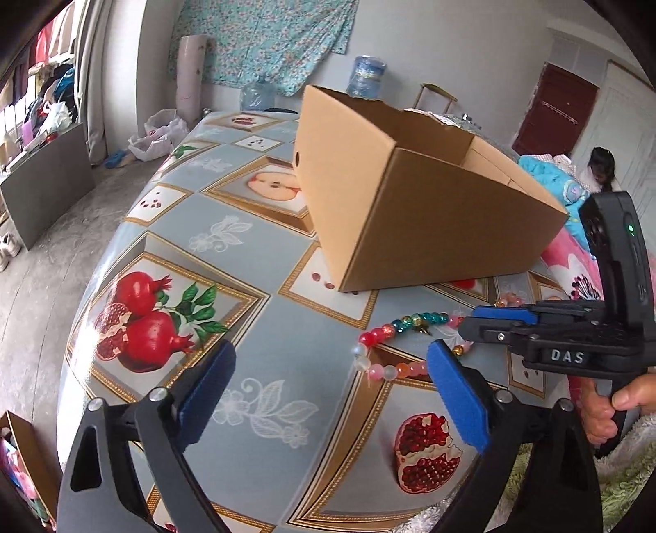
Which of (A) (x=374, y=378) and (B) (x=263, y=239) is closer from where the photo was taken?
(A) (x=374, y=378)

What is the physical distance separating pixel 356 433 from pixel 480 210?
0.544 ft

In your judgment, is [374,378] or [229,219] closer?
[374,378]

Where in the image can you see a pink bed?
(574,254)

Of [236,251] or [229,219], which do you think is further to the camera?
[229,219]

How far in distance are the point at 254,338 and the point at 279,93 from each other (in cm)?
207.1

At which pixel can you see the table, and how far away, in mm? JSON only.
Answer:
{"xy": [254, 295], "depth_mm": 172}

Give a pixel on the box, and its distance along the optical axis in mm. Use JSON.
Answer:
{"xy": [410, 222], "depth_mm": 146}

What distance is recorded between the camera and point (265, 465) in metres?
0.101

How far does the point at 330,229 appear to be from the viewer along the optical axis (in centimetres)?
19.3

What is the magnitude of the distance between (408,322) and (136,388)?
189mm

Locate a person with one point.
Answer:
(601, 168)

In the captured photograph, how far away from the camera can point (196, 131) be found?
364 mm

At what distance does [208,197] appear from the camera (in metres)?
0.233

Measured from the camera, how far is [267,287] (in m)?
0.179

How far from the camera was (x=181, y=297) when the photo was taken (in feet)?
0.509

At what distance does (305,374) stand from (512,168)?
390mm

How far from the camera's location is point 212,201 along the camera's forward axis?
23.0 cm

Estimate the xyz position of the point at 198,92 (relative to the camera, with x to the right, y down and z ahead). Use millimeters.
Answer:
(-952, -1341, 1295)

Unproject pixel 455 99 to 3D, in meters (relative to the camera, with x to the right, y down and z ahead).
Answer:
(1.207, -1.688, 1.735)

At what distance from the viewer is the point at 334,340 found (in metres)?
0.163
